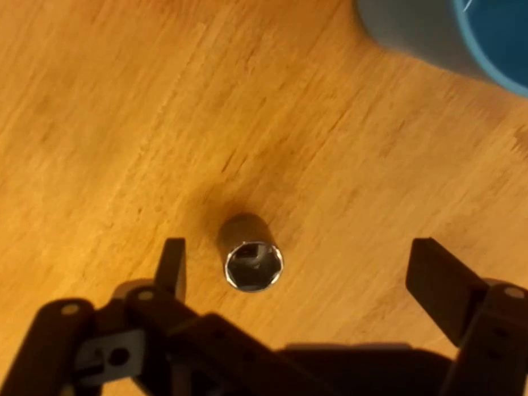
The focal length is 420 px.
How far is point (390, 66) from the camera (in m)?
0.180
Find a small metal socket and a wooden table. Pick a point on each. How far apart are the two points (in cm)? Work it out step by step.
Small metal socket: at (253, 264), depth ≈ 18.5 cm
Wooden table: at (30, 142), depth ≈ 17.7 cm
Gap in the image plane ≈ 10.9 cm
Depth gap = 18.5 − 17.7 = 0.8 cm
Total distance = √(gap in the image plane² + depth gap²) = √(10.9² + 0.8²) = 10.9 cm
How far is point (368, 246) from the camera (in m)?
0.213
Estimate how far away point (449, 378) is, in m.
0.075
